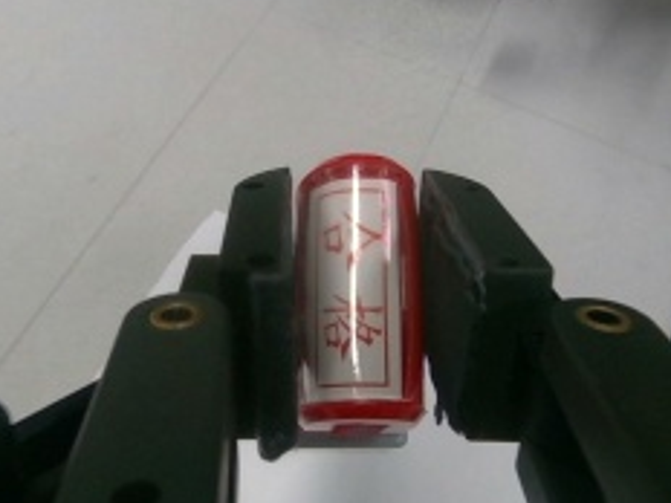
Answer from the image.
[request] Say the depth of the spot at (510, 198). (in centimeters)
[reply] Roughly 25.0 cm.
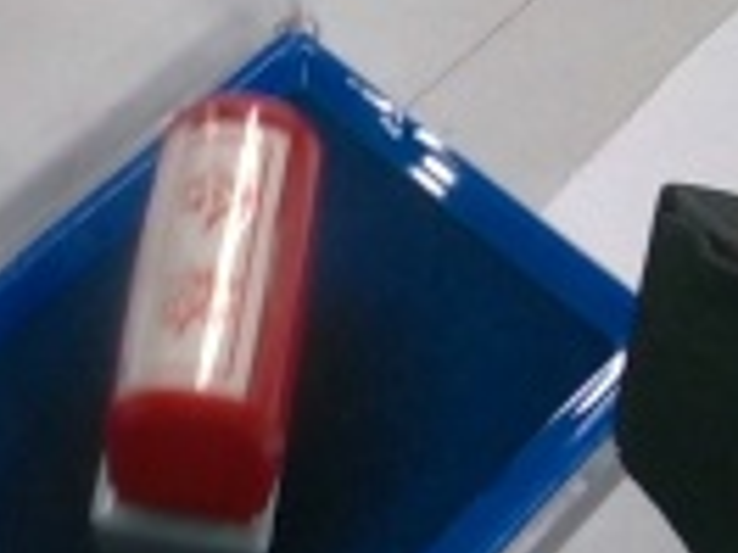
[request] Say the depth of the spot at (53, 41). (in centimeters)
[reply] Roughly 22.0 cm.
